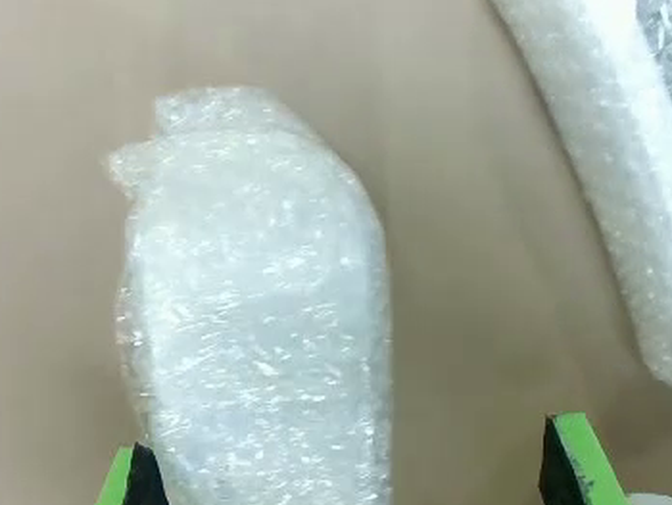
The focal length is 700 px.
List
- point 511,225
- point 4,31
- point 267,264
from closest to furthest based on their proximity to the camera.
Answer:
point 267,264, point 4,31, point 511,225

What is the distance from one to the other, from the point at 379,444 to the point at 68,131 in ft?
0.426

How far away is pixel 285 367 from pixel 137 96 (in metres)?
0.102

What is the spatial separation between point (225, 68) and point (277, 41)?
17 mm

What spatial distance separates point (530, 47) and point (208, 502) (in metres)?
0.149

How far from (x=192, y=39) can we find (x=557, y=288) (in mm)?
143

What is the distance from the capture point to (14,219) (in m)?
0.204

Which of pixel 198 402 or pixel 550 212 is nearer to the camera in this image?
pixel 198 402

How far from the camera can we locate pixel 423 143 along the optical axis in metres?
0.211

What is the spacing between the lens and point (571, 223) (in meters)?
0.223

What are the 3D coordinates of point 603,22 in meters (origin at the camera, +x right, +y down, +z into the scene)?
(0.066, -0.056, 0.157)

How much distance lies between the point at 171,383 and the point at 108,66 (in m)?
0.104

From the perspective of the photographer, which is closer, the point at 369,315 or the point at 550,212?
the point at 369,315

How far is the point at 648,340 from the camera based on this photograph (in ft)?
0.709

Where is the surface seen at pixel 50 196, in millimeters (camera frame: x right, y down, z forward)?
(-88, -17, 203)

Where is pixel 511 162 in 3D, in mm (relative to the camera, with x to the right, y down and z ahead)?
(56, -29, 215)

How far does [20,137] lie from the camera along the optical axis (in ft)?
0.648

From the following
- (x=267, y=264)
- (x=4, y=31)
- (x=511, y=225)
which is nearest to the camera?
(x=267, y=264)

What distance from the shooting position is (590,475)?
4.46 inches

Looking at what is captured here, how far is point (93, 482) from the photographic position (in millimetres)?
232

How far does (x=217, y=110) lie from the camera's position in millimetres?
197

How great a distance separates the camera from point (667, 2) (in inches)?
6.15

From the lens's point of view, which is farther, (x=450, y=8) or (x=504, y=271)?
(x=504, y=271)
